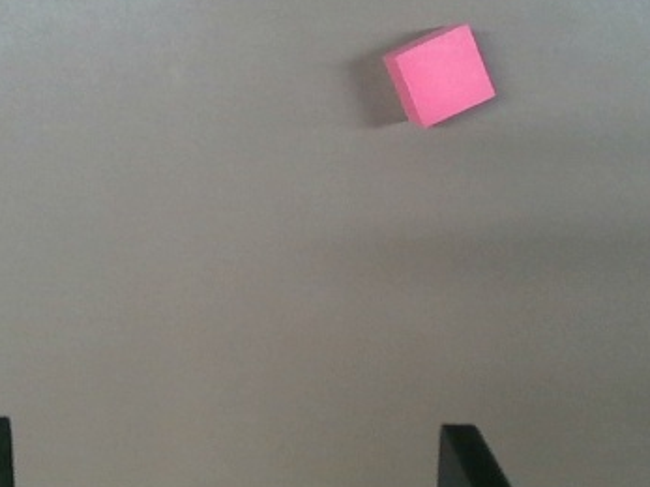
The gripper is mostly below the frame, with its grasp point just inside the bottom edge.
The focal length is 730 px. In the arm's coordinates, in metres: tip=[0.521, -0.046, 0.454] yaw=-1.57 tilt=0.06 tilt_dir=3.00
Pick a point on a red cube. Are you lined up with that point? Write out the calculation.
Red cube: pixel (441, 77)
Going straight down, the gripper lands at: (265, 181)
Gap right in the image ≈ 0.134 m
Gap up in the image ≈ 0.085 m
Image right, in the arm's axes = (cos(yaw), sin(yaw)) = (cos(-1.57), sin(-1.57)) = (0.001, -1.000)
Image up, in the arm's axes = (-sin(yaw), cos(yaw)) = (1.000, 0.001)
Move = gap right * image right + gap up * image up = 0.134 * (0.001, -1.000) + 0.085 * (1.000, 0.001) = (0.085, -0.134) m
Goal = tip + move = (0.521, -0.046) + (0.085, -0.134) = (0.606, -0.180) m
Distance to move = sqrt(0.085^2 + (-0.134)^2) = 0.159 m
Lined up (within 0.02 m)? 0.159 >= 0.02, so no
